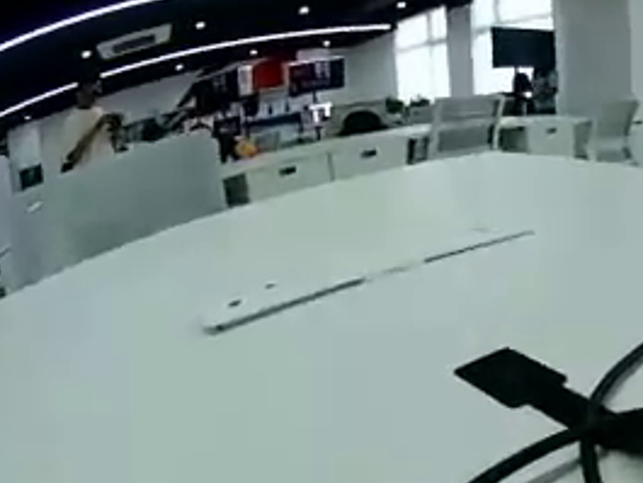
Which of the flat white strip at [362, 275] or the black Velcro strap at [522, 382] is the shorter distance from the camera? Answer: The black Velcro strap.
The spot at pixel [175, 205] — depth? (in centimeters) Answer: 100.0 cm.
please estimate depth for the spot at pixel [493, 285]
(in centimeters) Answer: 33.0 cm.
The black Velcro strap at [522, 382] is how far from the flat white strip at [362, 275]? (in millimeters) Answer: 202 mm.
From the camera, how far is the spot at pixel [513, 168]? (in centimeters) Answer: 82.9 cm.
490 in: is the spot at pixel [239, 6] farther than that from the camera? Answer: No.
